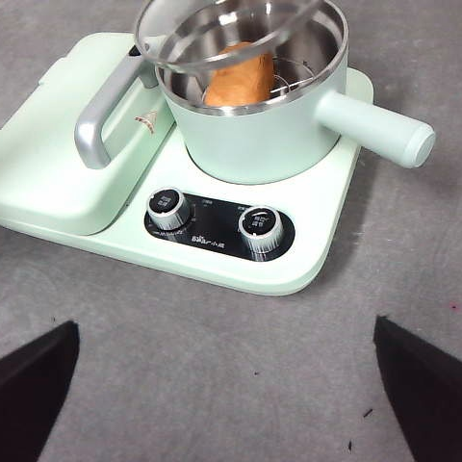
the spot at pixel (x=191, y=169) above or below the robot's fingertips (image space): above
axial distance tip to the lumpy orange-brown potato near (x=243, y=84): 24.9 cm
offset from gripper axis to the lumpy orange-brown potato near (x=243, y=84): right: 1.2 cm, up: 5.6 cm
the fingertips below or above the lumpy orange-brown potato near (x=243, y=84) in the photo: below
